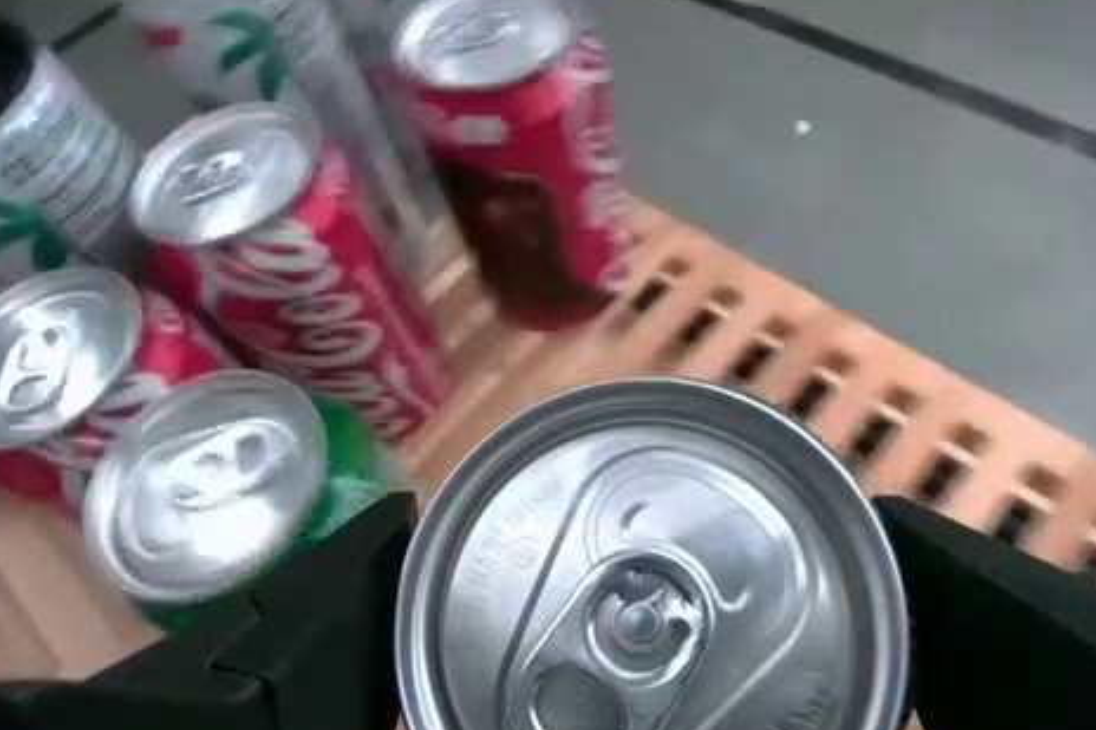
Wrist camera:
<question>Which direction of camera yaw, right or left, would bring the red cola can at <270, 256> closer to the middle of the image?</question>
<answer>left</answer>
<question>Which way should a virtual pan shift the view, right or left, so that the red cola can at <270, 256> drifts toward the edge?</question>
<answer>right</answer>
